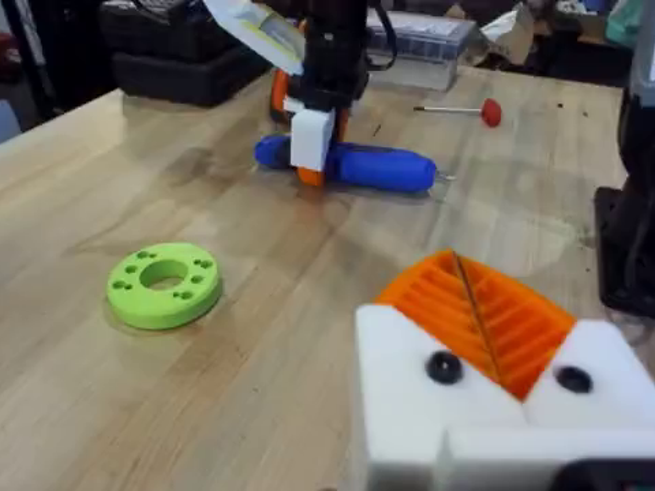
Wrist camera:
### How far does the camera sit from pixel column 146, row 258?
The depth is 41.9 centimetres.

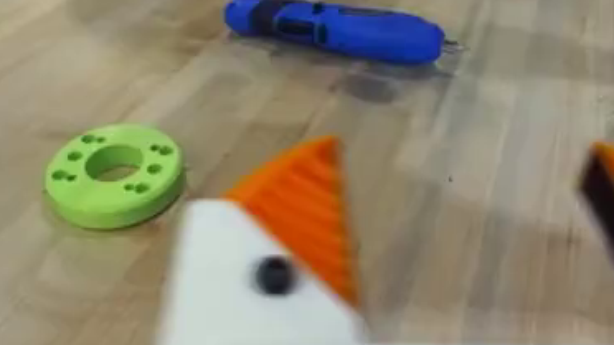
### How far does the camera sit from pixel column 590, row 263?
The depth is 37.4 centimetres.

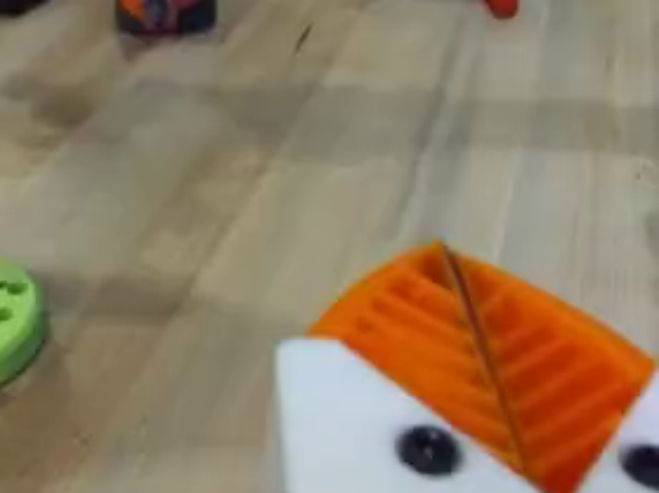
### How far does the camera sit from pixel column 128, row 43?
The depth is 66.8 centimetres.

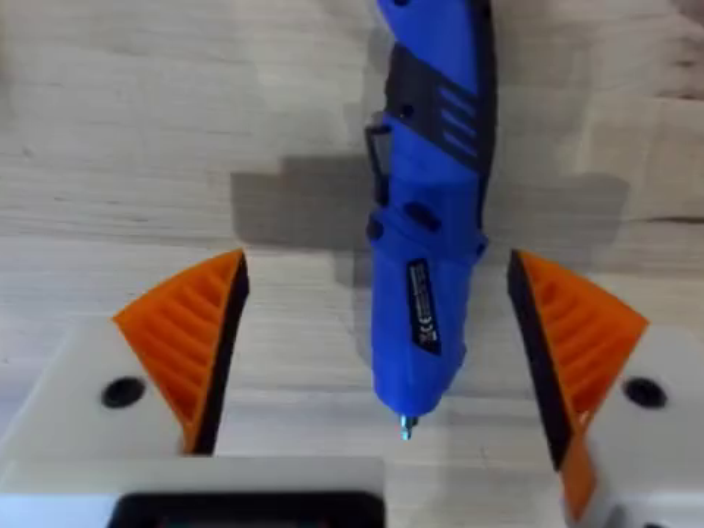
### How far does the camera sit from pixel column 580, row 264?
The depth is 27.5 centimetres.

